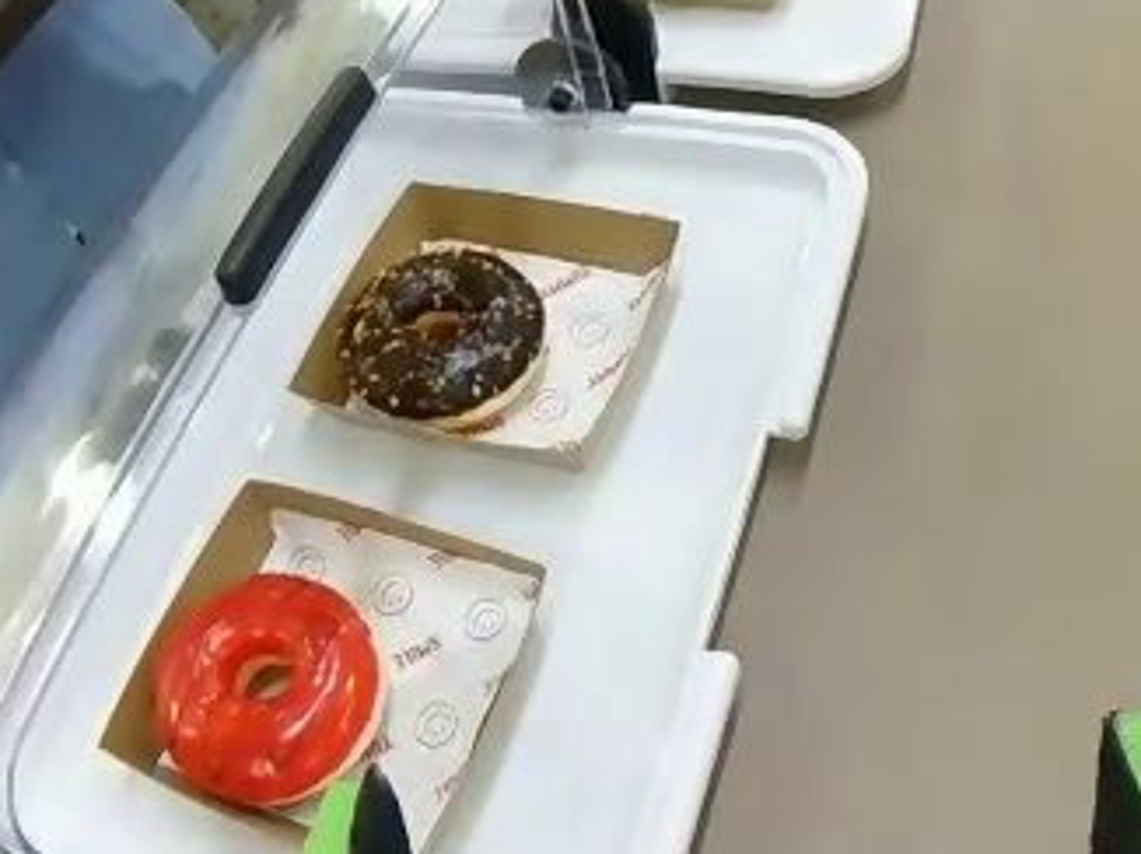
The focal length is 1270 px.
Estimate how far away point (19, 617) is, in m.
0.306
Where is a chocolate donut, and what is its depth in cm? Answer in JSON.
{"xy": [442, 341], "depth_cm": 54.6}
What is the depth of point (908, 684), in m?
0.461
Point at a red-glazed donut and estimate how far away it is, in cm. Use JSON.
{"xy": [257, 750], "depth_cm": 43.7}
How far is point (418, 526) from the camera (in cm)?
49.3
